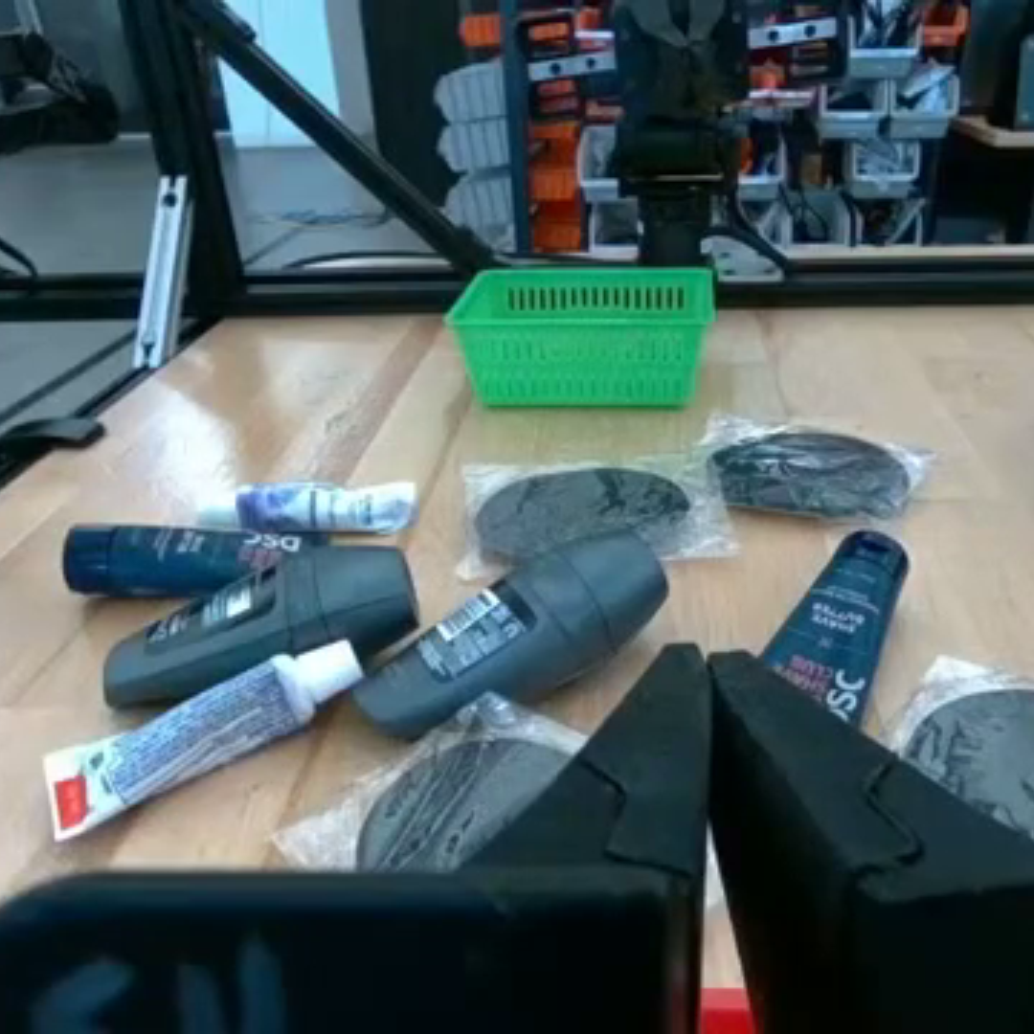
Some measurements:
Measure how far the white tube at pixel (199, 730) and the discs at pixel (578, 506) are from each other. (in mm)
192 mm
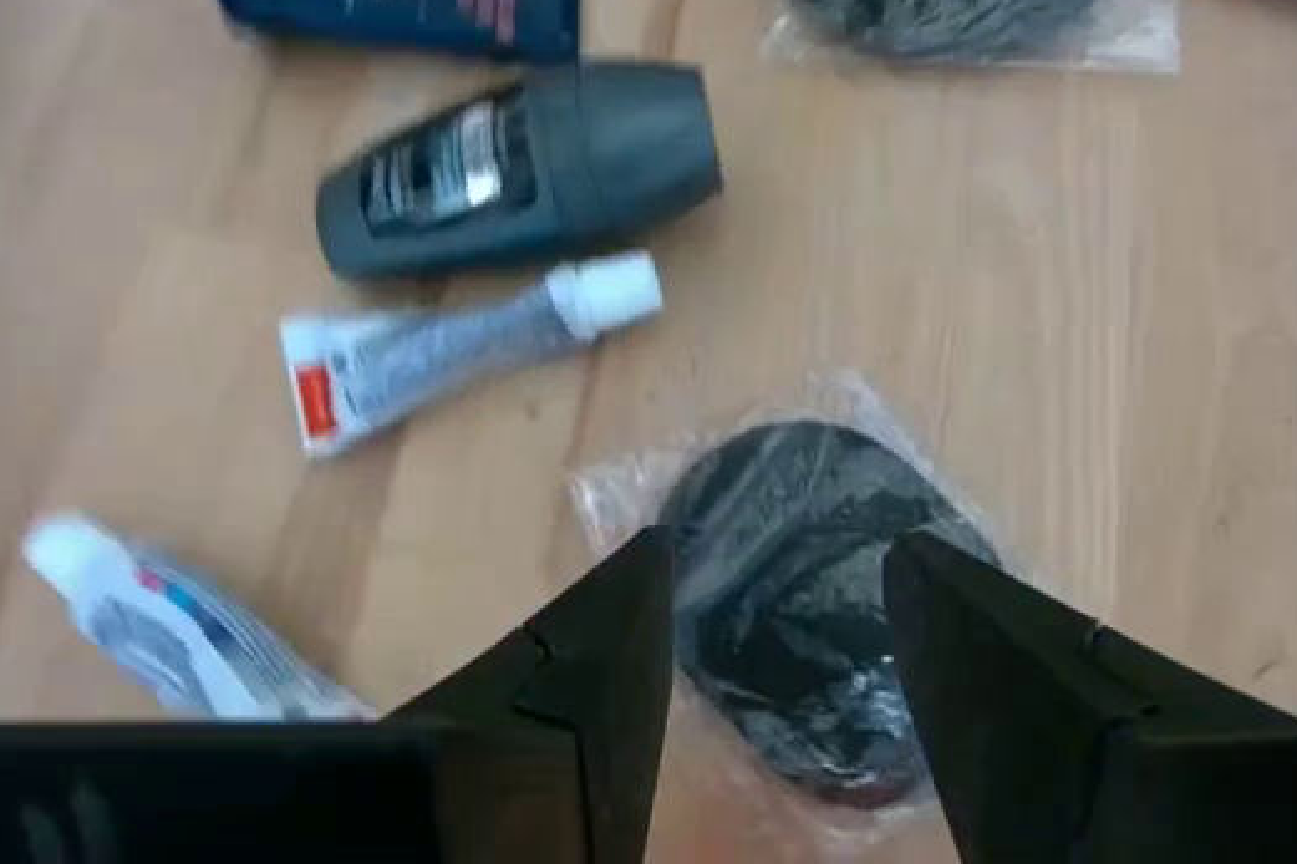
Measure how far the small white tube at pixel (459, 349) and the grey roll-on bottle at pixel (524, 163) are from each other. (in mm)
47 mm
